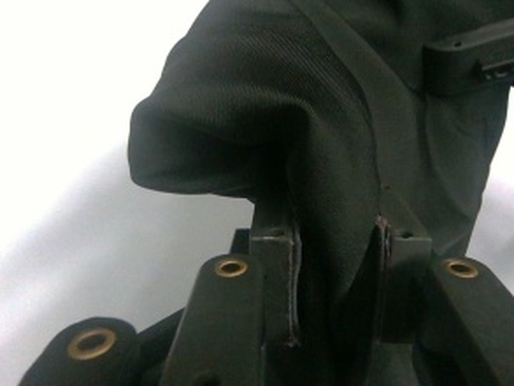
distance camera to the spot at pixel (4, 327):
18.6 cm
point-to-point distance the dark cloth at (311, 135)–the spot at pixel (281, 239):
2.3 cm
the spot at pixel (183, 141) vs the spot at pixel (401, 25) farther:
the spot at pixel (401, 25)
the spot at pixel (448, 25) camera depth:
14.1 cm
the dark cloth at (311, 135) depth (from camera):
8.1 cm
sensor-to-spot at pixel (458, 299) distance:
6.2 cm
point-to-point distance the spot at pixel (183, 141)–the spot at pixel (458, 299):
6.9 cm
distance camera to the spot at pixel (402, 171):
14.4 cm
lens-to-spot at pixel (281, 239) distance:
8.0 cm
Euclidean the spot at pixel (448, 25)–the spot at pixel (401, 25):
2.2 cm
